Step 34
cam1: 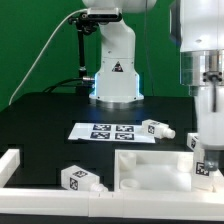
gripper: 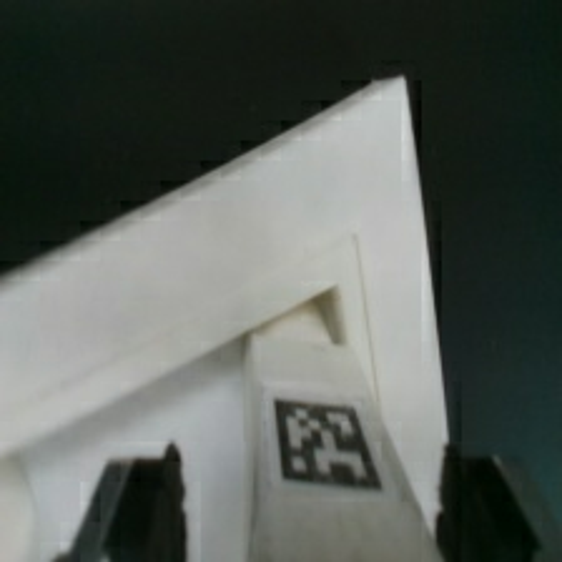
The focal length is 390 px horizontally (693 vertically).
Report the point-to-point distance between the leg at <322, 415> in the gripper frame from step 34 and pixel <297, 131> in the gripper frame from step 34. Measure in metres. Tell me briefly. roughly 0.049 m
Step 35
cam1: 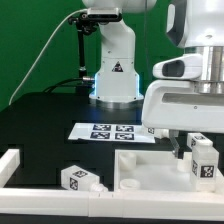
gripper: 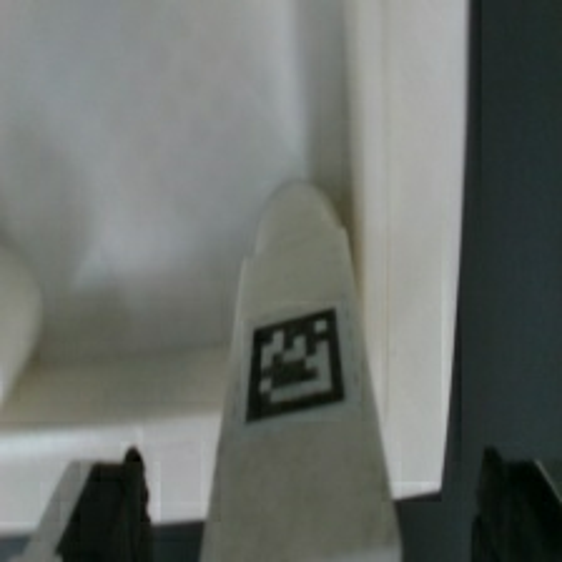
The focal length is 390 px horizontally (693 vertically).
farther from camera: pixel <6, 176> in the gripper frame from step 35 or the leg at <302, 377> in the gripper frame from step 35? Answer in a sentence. Pixel <6, 176> in the gripper frame from step 35 sits farther back.
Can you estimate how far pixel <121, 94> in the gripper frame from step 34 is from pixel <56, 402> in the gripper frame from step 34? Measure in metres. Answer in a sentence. It's about 0.059 m.
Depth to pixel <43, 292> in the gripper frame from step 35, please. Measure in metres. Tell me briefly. 0.151 m from the camera.
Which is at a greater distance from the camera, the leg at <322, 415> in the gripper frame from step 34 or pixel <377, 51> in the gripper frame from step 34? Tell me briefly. pixel <377, 51> in the gripper frame from step 34
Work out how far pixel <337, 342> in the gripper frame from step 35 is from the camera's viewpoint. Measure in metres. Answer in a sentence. I'd estimate 0.091 m.
